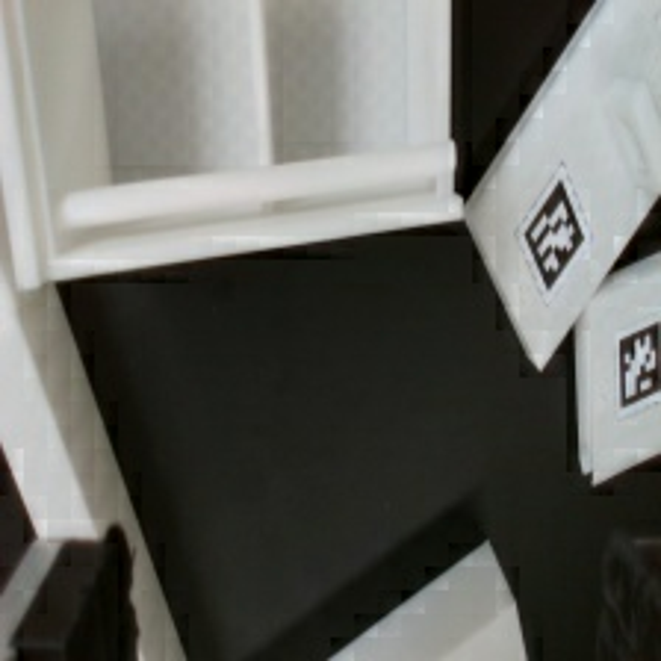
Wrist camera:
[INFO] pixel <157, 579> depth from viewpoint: 8.7 inches
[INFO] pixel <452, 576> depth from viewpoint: 9.1 inches
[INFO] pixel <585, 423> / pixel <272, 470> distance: 5.9 inches
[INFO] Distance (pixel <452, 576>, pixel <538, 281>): 3.6 inches
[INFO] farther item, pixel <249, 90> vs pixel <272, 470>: pixel <272, 470>
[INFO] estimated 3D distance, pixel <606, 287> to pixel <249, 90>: 6.5 inches
